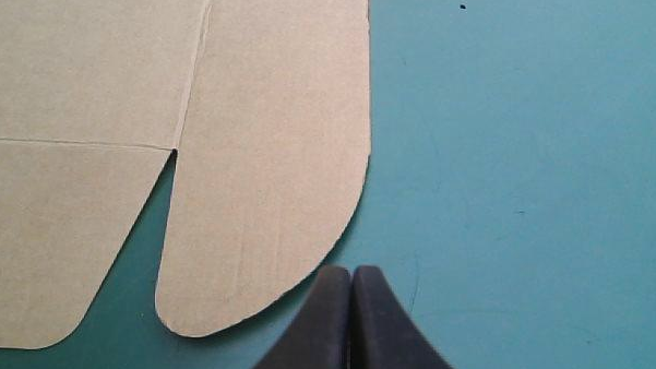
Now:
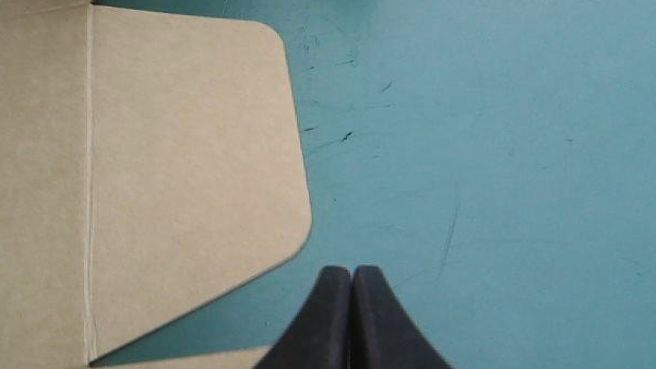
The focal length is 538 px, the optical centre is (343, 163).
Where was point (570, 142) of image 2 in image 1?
[520, 216]
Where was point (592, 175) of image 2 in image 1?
[541, 247]
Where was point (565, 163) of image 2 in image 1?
[517, 236]
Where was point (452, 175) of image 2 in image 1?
[411, 247]
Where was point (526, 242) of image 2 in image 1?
[482, 313]
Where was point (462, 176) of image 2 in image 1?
[421, 248]
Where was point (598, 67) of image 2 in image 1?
[544, 145]
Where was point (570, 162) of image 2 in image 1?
[521, 235]
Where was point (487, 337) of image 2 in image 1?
out of view
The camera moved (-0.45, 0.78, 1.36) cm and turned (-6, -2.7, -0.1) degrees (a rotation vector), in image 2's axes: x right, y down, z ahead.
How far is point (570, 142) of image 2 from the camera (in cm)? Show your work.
Match in image 1: (520, 216)
Lens distortion: small
With the camera's turn undone = (520, 216) rotated by (6, 2.7, 0.1) degrees = (548, 160)
Shift in x = 548 − 570 = -22 px
Pixels from centre = 548 − 343 = 205 px
Depth = (focal length × move right − pixels from centre × move ahead) / shift = (538 × (-0.45) − 205 × 1.36) / (-22) = (-242.1 − 278.8) / (-22) = -520.9 / (-22) = 23.7 cm
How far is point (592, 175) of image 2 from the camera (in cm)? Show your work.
Match in image 1: (541, 247)
Lens distortion: small
With the camera's turn undone = (541, 247) rotated by (6, 2.7, 0.1) degrees = (568, 191)
Shift in x = 568 − 592 = -24 px
Pixels from centre = 568 − 343 = 225 px
Depth = (focal length × move right − pixels from centre × move ahead) / shift = (538 × (-0.45) − 225 × 1.36) / (-24) = (-242.1 − 306) / (-24) = -548.1 / (-24) = 22.8 cm
